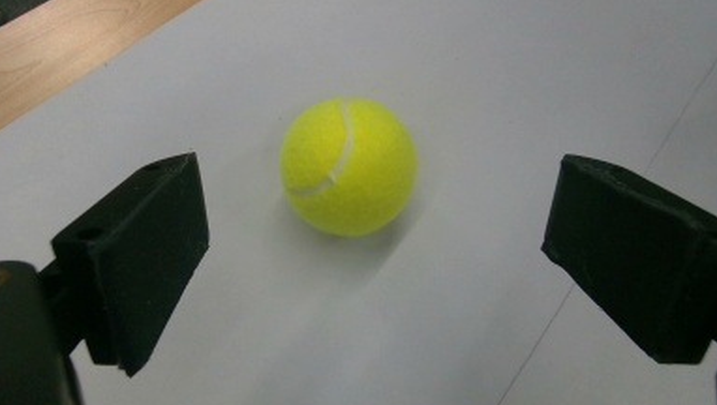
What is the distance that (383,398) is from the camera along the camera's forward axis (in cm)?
18.5

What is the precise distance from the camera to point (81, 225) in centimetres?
6.6

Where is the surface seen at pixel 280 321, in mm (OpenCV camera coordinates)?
(-38, 58, 195)

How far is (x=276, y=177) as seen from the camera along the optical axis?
0.228 m

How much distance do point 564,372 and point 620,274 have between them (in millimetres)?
147

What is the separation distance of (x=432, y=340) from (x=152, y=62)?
0.773 feet

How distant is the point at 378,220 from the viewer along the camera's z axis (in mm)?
183

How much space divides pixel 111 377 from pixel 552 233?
7.49 inches

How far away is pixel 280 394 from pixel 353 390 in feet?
0.110

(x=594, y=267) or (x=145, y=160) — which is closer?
(x=594, y=267)

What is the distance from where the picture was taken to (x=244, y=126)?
24.0 cm

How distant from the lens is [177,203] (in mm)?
85

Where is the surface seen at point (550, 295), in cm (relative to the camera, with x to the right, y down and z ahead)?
(10.1, 4.9, 21.4)

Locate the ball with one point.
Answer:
[348, 165]

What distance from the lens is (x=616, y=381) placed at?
0.199 metres

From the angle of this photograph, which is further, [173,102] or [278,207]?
[173,102]

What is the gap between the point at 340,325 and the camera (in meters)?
0.197

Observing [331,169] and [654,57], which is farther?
[654,57]
